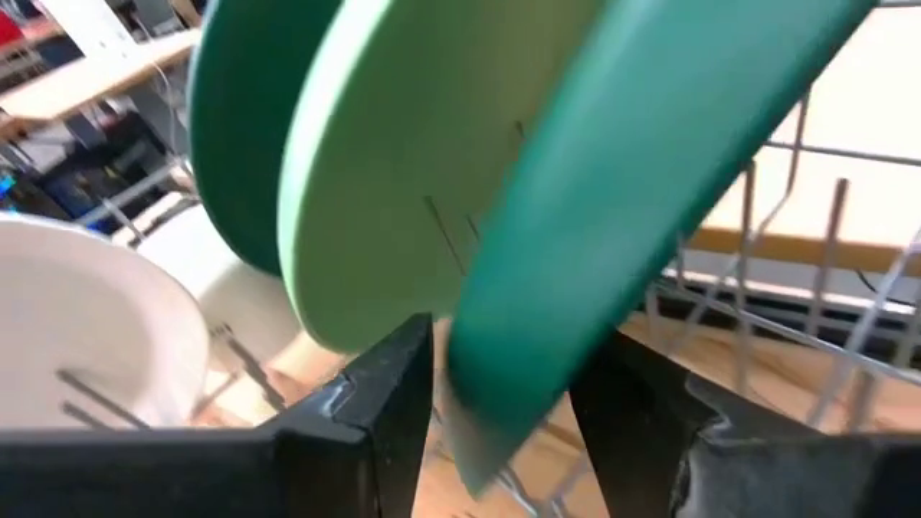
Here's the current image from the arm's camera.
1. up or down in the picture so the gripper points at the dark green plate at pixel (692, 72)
up
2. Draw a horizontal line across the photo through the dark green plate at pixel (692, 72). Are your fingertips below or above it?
below
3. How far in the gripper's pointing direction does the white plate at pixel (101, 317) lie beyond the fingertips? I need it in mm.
~119 mm
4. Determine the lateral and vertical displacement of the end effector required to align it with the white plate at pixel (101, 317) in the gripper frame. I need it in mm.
197 mm left, 59 mm down
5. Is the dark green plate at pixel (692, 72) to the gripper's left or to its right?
right
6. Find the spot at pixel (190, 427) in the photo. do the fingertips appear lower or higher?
higher
